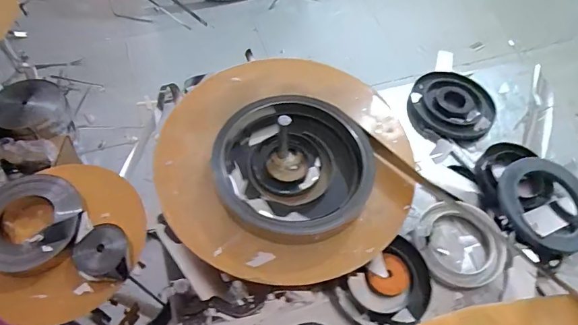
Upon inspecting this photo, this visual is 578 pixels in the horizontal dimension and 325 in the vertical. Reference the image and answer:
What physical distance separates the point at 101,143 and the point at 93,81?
29.2cm

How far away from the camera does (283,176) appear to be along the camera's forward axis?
1.968ft

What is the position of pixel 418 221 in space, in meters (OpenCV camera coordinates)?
(0.202, 0.092, 0.631)

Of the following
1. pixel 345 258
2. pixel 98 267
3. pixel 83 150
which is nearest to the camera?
pixel 345 258

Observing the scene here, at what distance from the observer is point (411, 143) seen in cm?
67.4

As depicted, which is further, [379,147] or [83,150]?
[83,150]

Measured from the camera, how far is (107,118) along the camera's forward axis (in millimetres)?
1604

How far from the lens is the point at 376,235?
1.860 ft

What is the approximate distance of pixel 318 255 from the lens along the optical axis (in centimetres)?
54.4

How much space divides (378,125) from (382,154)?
5.9 cm

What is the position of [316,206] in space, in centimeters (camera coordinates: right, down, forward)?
(3.9, 6.2, 56.8)

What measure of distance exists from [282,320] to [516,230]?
1.230 ft

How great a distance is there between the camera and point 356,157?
593 millimetres

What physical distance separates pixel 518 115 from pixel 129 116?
4.542 feet

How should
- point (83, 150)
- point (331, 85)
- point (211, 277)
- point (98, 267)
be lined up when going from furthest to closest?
point (83, 150)
point (98, 267)
point (331, 85)
point (211, 277)

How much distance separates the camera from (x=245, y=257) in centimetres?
54.0

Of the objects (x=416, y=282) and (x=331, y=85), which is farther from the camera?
(x=331, y=85)

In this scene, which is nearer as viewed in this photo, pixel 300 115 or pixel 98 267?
pixel 300 115

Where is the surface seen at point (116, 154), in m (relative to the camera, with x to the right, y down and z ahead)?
(-0.681, -0.031, 1.586)

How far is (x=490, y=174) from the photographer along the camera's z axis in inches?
27.00

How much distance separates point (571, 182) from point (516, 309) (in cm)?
24.6

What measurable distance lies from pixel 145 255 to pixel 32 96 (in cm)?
70.3

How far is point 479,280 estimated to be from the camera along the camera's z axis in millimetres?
586
